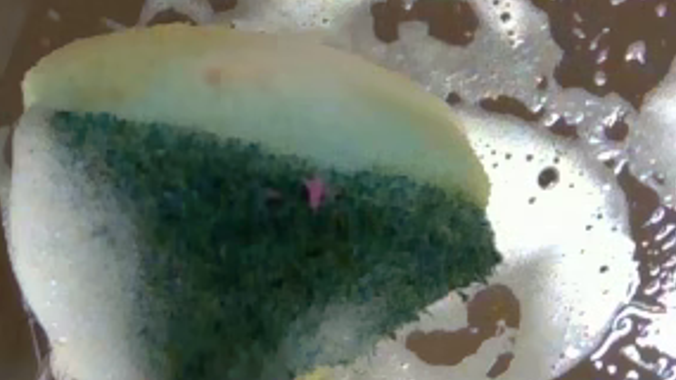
<question>Please tell me the depth of the point at [598, 167] as seen from the camera. Answer in a sentence.</question>
<answer>It's 23.7cm away.</answer>
<question>How long would a straight line from the point at [632, 250] to the point at [565, 343] be? Tell me briefly.</question>
<answer>About 3.5cm.</answer>
<question>Give the depth of the point at [596, 214] relative to the camera. Tell me briefly.</question>
<answer>24.1cm, roughly.</answer>
<question>Report the depth value at the point at [171, 328]. Answer in a sentence.</question>
<answer>That's 6.7cm.</answer>
<question>how far away is the point at [572, 343] from the camera in this shot
Answer in a sentence.</question>
<answer>It's 25.4cm away.</answer>
<question>From this vantage point, how far off is the point at [565, 343]? Tell me briefly.</question>
<answer>25.4cm from the camera.</answer>
